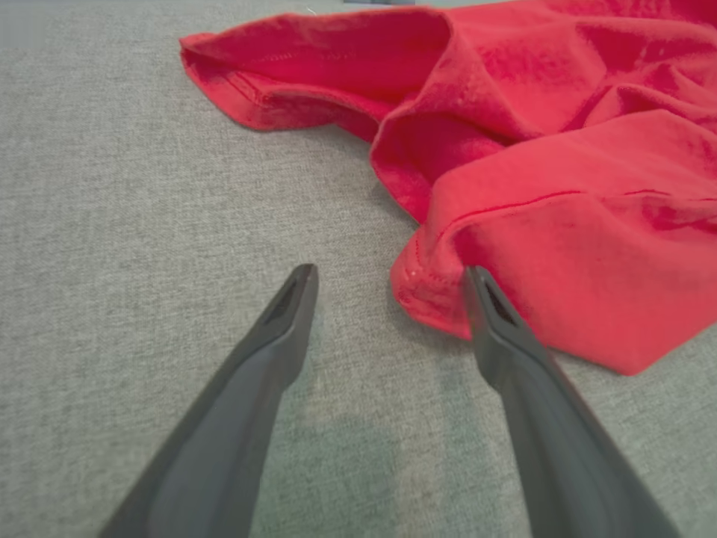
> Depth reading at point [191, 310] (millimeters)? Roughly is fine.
122 mm
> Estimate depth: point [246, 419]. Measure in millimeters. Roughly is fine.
67 mm
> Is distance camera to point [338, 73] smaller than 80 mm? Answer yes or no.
No
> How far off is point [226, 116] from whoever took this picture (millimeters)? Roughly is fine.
163 mm
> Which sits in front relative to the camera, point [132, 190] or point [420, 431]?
Point [420, 431]
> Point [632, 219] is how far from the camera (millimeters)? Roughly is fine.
127 mm
